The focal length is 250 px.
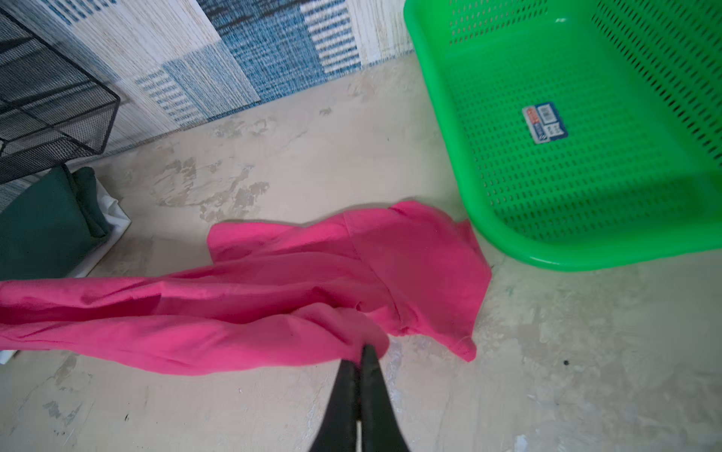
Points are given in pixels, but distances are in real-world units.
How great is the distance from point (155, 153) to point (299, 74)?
336 mm

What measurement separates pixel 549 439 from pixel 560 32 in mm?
453

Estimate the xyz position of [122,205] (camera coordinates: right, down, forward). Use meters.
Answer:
(-0.447, -0.032, 0.483)

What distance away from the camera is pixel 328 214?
1.136ft

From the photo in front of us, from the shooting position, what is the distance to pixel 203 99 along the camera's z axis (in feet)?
1.650

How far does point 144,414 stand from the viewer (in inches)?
12.06

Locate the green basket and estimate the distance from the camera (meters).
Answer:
(586, 264), 0.162 meters

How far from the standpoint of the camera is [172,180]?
47.0 centimetres

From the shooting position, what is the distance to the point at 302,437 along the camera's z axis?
251mm

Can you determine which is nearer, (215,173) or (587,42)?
(587,42)

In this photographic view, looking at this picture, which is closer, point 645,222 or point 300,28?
point 645,222

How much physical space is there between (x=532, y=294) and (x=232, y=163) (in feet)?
1.527

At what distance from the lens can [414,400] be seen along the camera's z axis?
9.39 inches

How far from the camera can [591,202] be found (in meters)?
0.258

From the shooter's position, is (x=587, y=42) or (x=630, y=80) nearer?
(x=630, y=80)

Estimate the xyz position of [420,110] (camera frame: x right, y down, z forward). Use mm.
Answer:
(94, -156, 374)

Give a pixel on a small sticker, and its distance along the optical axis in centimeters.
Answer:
[544,121], 30.5 centimeters

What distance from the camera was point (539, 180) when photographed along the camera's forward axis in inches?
11.07

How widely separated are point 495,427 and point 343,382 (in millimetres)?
220
